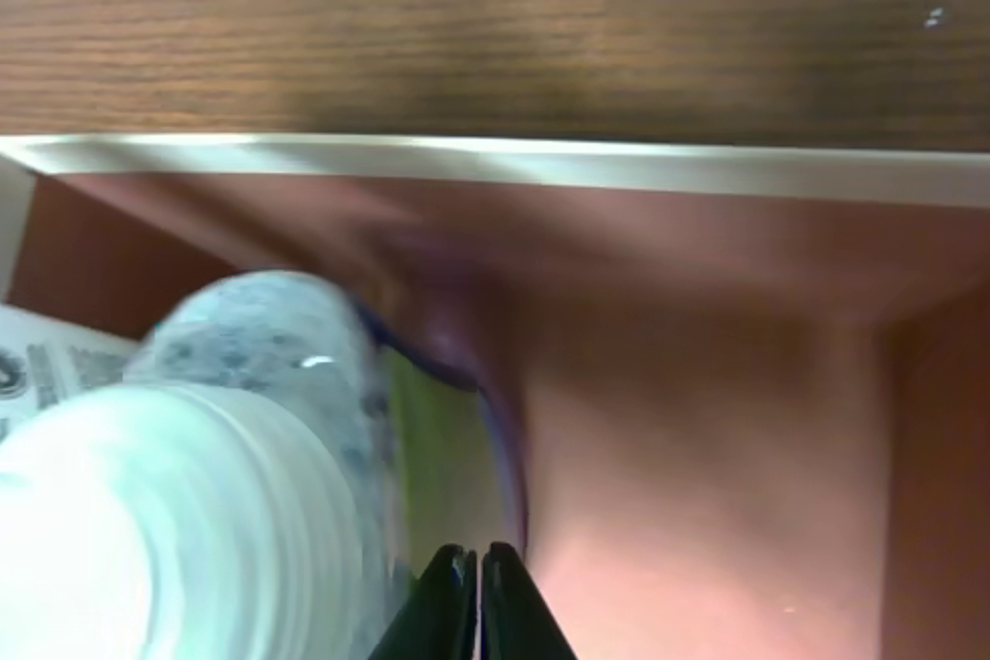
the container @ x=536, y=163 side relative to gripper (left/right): right
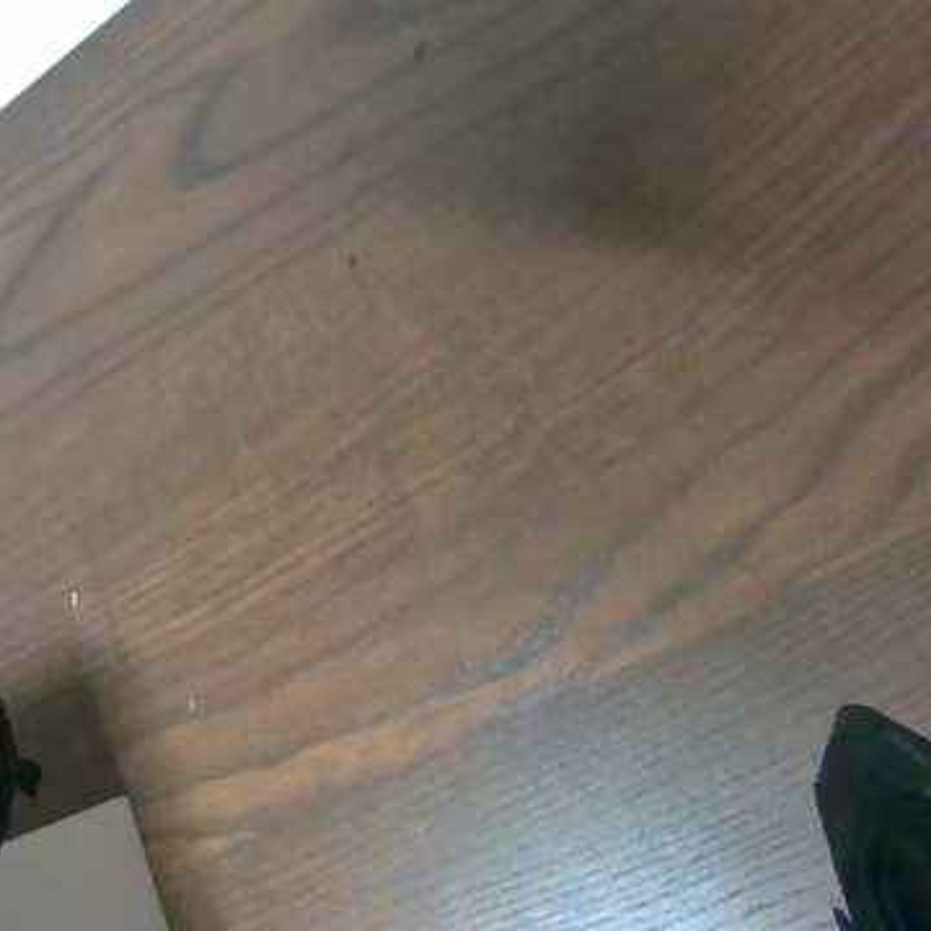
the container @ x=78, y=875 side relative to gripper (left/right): left
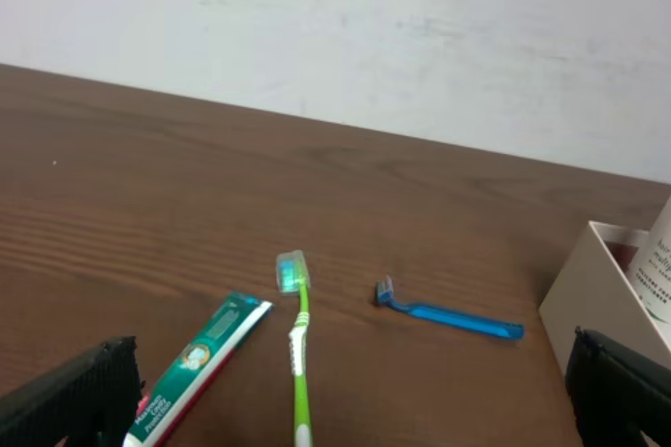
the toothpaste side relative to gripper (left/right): left
